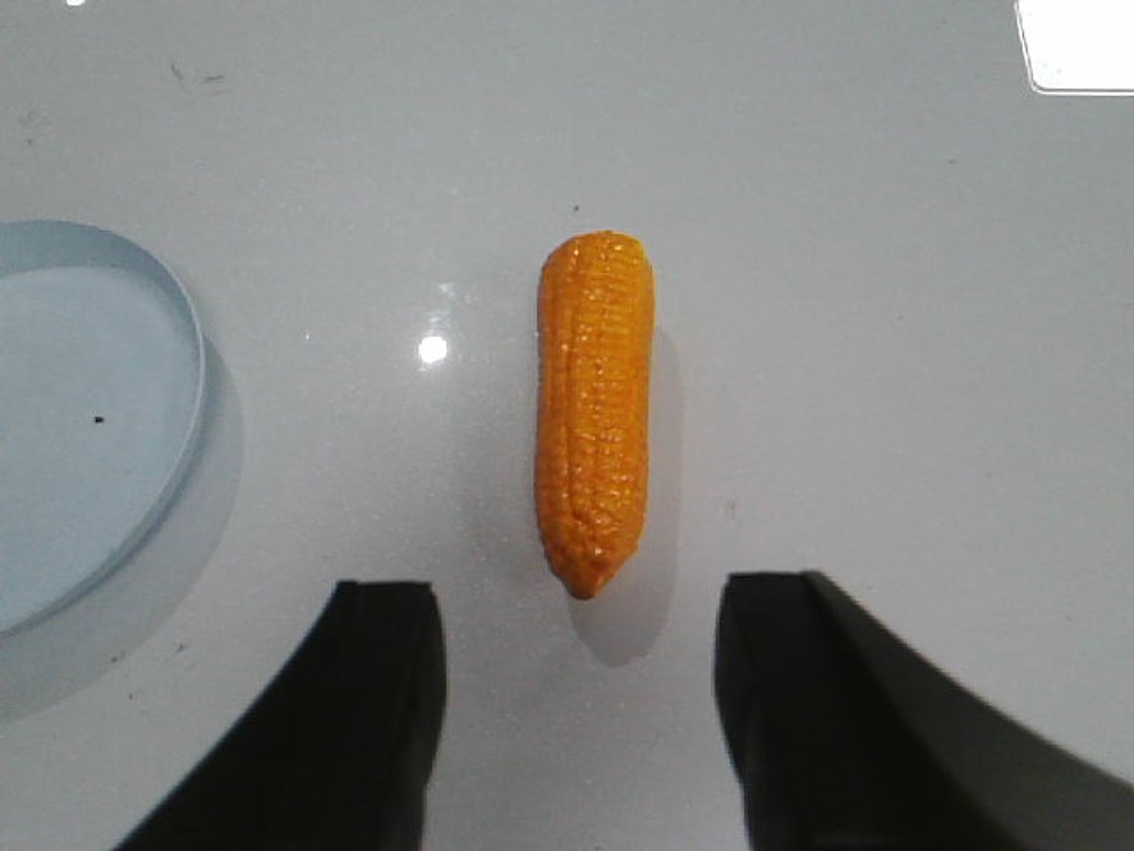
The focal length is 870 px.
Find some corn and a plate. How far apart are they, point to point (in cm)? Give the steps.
Corn: at (596, 288), depth ≈ 31.1 cm
Plate: at (100, 328), depth ≈ 37.1 cm
Offset across the image ≈ 20.7 cm
Depth offset = 37.1 - 31.1 = 6.0 cm
Distance = sqrt(offset across the image^2 + depth offset^2) = sqrt(20.7^2 + 6.0^2) = 21.6 cm
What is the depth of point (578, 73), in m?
0.42
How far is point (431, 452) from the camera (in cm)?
33.5
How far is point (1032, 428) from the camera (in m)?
0.32
